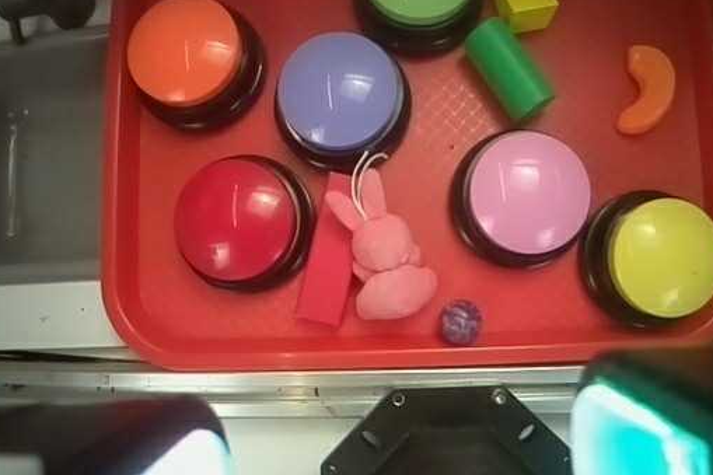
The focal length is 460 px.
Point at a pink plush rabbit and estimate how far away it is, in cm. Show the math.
Pixel: (381, 254)
Endpoints: (339, 192), (408, 315)
Apparent size = √((408 - 339)² + (315 - 192)²) = 141 px
Real size ≈ 8.4 cm
Distance = focal length · real size / apparent size = 460 · 8.4 / 141 = 27.4 cm
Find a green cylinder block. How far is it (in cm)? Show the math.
Pixel: (510, 66)
Endpoints: (477, 27), (537, 110)
Apparent size = √((537 - 477)² + (110 - 27)²) = 102 px
Real size ≈ 6.3 cm
Distance = focal length · real size / apparent size = 460 · 6.3 / 102 = 28.4 cm
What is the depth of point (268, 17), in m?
0.309
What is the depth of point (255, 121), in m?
0.305
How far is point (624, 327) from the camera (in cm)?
29.6
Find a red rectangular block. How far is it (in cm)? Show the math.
Pixel: (325, 268)
Endpoints: (311, 244), (352, 254)
Apparent size = √((352 - 311)² + (254 - 244)²) = 42 px
Real size ≈ 2.6 cm
Distance = focal length · real size / apparent size = 460 · 2.6 / 42 = 28.5 cm
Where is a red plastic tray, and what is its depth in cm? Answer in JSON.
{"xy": [139, 324], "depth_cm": 28.9}
